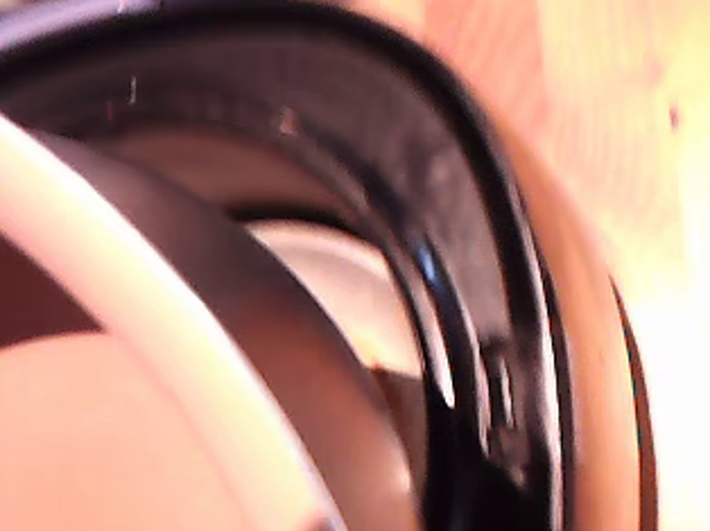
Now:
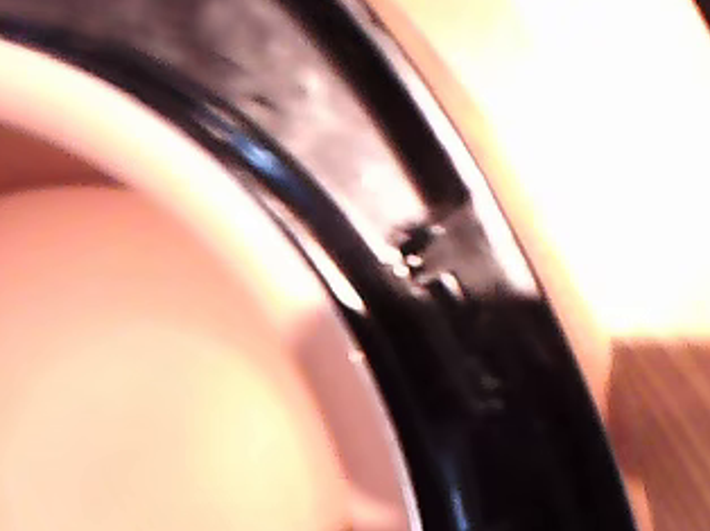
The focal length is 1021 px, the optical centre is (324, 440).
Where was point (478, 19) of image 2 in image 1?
[651, 222]
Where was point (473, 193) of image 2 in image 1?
[545, 333]
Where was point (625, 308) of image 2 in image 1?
[679, 476]
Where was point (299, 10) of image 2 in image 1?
[485, 189]
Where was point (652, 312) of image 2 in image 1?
[698, 488]
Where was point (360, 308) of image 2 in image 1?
[450, 374]
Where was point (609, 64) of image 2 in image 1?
out of view
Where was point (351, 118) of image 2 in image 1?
[490, 262]
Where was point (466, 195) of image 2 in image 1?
[540, 333]
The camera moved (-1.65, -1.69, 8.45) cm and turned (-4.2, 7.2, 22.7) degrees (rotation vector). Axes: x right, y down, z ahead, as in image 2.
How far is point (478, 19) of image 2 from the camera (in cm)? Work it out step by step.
Match in image 1: (651, 222)
Lens distortion: small
With the camera's turn undone = (651, 222) rotated by (4.2, -7.2, -22.7) degrees = (401, 66)
Parallax in x = 401 - 478 = -77 px
Pixels from centre = 401 - 324 = 77 px
Depth = (focal length * move right - pixels from centre * move ahead) / parallax = (1021 * (-1.65) - 77 * 8.45) / (-77) = (-1684.65 - 650.65) / (-77) = -2335.3 / (-77) = 30.3 cm
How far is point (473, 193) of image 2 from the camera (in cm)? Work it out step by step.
Match in image 1: (545, 333)
Lens distortion: small
With the camera's turn undone = (545, 333) rotated by (4.2, -7.2, -22.7) degrees = (346, 209)
Parallax in x = 346 - 473 = -127 px
Pixels from centre = 346 - 324 = 22 px
Depth = (focal length * move right - pixels from centre * move ahead) / parallax = (1021 * (-1.65) - 22 * 8.45) / (-127) = (-1684.65 - 185.9) / (-127) = -1870.55 / (-127) = 14.7 cm
